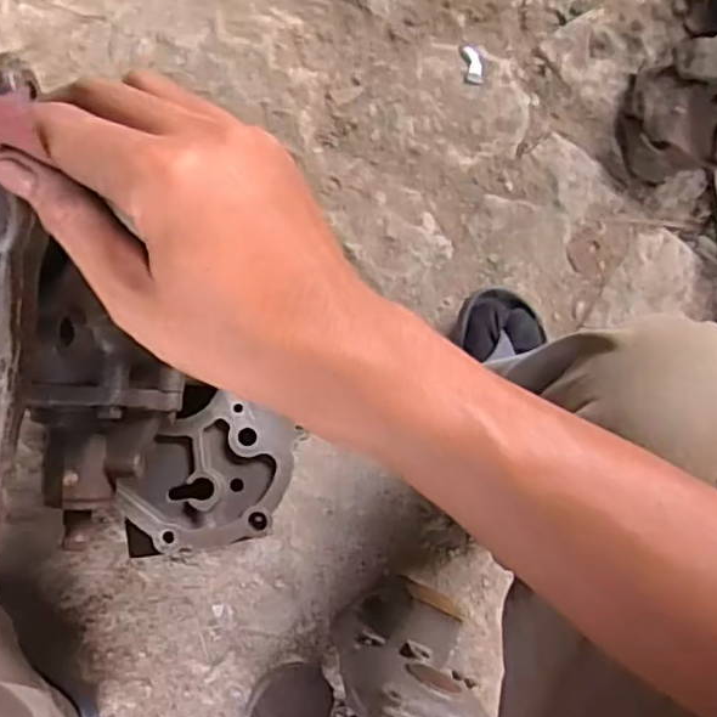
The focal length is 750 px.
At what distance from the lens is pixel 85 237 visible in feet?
0.742

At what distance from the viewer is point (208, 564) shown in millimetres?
753

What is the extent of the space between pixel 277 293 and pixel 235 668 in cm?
61.6

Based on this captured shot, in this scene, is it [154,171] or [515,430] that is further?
[515,430]

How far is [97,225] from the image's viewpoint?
226mm

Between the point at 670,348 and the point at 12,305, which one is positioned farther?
the point at 670,348

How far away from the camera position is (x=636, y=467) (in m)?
0.263

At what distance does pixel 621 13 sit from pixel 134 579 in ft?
2.753

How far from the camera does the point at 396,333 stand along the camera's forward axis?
0.815ft

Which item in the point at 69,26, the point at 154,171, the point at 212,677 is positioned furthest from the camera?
the point at 69,26

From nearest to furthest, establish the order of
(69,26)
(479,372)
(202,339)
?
1. (202,339)
2. (479,372)
3. (69,26)

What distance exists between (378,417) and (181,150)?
10.0 cm

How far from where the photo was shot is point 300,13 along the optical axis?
2.863ft

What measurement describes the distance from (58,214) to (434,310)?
63.1 cm

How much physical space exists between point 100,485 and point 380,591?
0.404 metres

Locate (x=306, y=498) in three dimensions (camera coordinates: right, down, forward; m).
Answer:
(-0.055, 0.148, 0.776)

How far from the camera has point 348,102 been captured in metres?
0.862

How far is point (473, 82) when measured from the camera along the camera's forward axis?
875 millimetres

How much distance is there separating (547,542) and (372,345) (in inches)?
3.56

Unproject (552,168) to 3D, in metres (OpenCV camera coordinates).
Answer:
(0.217, -0.212, 0.869)

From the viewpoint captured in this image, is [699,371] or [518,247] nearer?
[699,371]

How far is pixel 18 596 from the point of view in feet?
2.317

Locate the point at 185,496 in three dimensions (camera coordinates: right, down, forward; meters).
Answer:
(-0.121, 0.097, 0.513)
